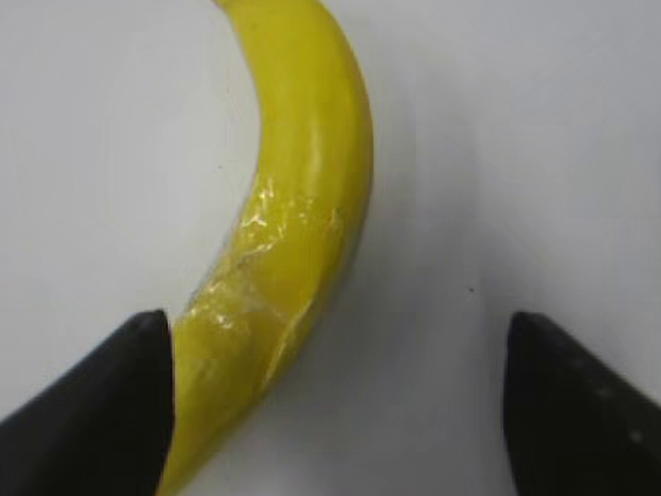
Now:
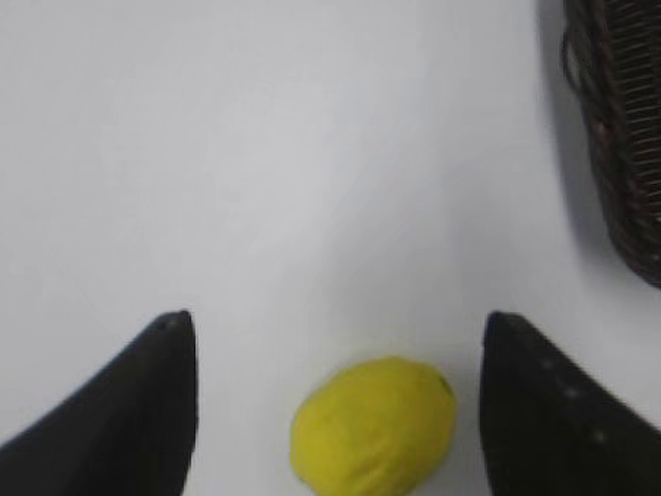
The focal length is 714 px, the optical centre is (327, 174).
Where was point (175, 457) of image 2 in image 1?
on the gripper
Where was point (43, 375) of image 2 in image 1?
out of view
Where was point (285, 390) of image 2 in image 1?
out of view
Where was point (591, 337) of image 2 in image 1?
out of view
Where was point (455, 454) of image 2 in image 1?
out of view
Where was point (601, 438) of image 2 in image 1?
on the gripper
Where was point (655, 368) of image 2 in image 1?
out of view
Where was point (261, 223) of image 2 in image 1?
out of view
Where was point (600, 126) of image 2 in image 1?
out of view
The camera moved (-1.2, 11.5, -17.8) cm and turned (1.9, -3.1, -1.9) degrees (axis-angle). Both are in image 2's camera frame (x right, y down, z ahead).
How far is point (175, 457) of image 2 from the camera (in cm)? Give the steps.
In image 1: it moves with the camera, so can't triangulate
Depth by eye: about 10.6 cm
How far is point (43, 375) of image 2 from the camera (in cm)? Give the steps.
In image 1: out of view, so can't triangulate
Depth by eye: about 41.1 cm
